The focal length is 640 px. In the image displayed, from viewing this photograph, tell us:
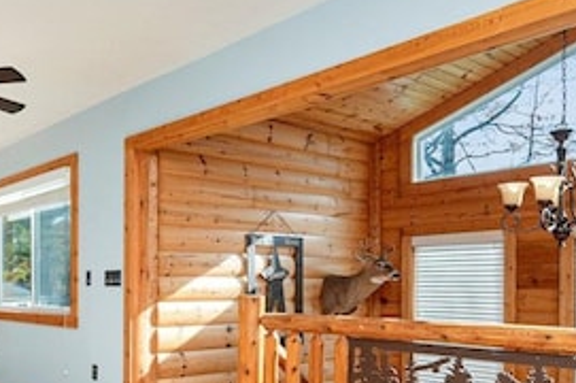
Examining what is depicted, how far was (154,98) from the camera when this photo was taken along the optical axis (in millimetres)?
4359

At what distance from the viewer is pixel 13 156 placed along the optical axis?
5.82m

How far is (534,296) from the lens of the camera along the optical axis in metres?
6.06

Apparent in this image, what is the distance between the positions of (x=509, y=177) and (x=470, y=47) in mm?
3621

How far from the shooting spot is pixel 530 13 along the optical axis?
2.69 m

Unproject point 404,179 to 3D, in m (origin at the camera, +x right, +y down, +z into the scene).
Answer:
(1.09, -0.08, 6.96)

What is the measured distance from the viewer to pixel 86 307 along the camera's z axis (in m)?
4.78

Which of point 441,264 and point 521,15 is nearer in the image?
point 521,15

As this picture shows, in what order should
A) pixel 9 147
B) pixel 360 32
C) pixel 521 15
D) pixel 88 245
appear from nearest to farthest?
pixel 521 15 → pixel 360 32 → pixel 88 245 → pixel 9 147

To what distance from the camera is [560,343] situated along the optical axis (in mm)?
2656

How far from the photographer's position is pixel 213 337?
4.94 meters

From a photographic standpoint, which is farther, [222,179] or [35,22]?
[222,179]

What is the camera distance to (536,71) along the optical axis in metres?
6.43

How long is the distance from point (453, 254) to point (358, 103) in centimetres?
178

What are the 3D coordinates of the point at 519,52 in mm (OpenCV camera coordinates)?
(1905, -1157, 6410)

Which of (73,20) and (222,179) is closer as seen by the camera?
(73,20)

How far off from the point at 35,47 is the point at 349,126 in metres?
3.54

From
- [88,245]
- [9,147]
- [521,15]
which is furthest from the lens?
[9,147]

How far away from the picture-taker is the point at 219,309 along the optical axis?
502 centimetres

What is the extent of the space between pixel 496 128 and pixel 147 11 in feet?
13.5

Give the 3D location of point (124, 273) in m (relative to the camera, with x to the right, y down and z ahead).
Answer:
(-1.17, 0.58, 4.45)

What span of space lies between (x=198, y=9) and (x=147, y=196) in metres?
1.56

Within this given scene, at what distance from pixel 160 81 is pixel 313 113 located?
193cm
